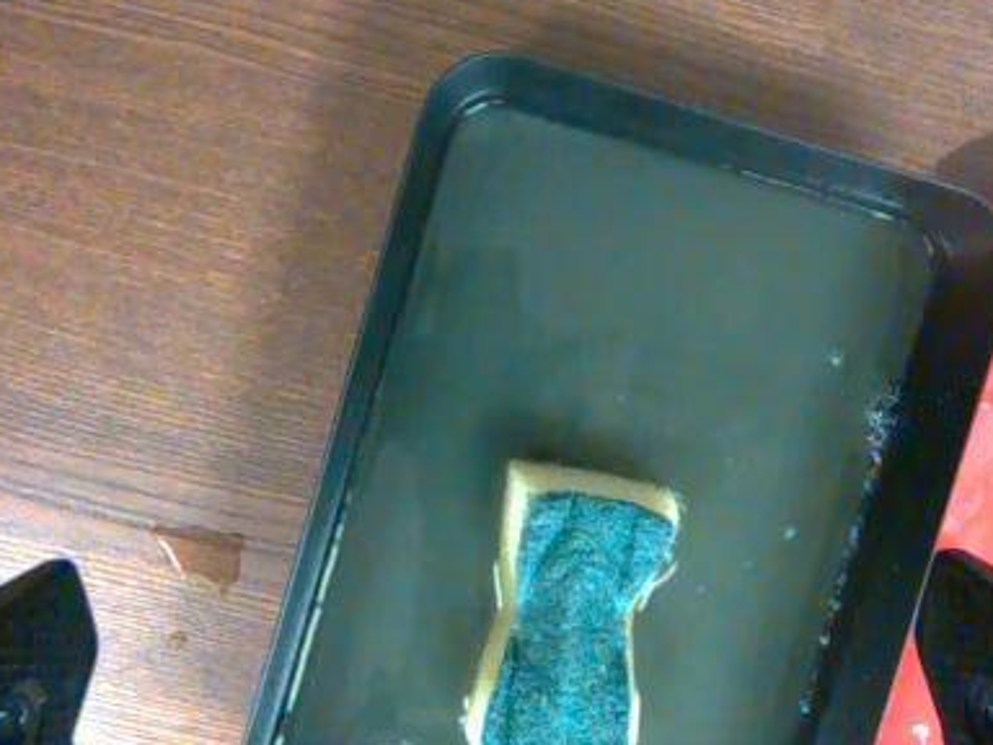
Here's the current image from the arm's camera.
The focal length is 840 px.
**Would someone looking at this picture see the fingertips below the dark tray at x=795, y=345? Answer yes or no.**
Yes

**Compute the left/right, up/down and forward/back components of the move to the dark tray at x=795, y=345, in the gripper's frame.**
Right 9.9 cm, down 6.9 cm and forward 18.6 cm

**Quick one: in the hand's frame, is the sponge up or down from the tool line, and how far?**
Down 15.9 cm

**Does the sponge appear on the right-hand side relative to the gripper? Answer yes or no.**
Yes

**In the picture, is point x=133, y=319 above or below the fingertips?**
Above

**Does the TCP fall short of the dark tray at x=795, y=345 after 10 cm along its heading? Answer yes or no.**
Yes

